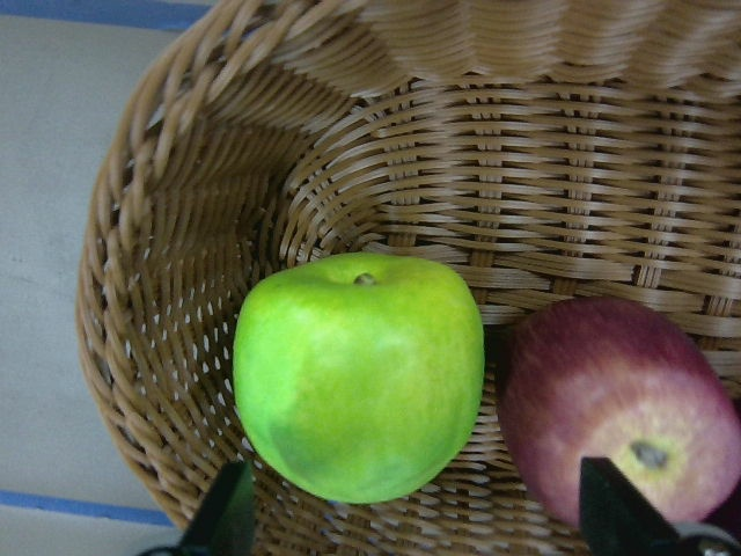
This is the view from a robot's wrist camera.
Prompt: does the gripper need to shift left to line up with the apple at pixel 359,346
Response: Yes.

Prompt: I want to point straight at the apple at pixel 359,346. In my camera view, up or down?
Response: Up.

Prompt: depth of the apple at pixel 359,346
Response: 15.5 cm.

